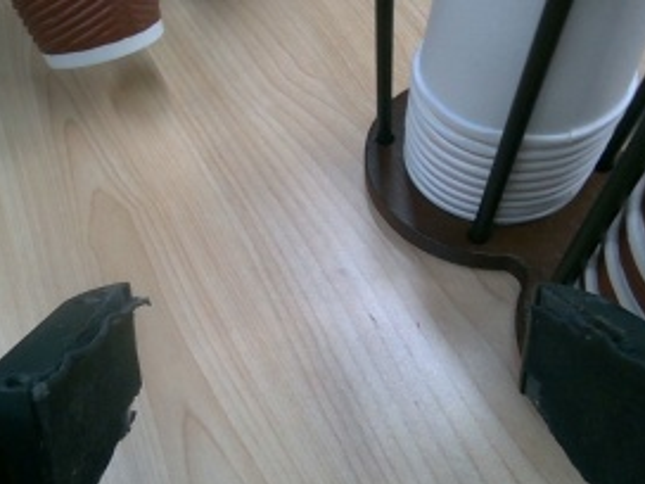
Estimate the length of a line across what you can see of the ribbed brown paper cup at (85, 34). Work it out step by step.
Real size ~ 5.9 cm
Edges: (32, 34), (160, 34)
Size in pixels = 160 - 32 = 128 px
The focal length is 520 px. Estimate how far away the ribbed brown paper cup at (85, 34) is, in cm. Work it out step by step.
Depth = focal length * real size / size in pixels = 520 * 5.9 / 128 = 24.0 cm
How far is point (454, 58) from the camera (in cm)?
16.4
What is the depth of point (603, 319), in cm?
7.8
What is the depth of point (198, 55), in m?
0.301
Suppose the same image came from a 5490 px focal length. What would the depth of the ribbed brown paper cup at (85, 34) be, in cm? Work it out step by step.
Depth = focal length * real size / size in pixels = 5490 * 5.9 / 128 = 253.1 cm
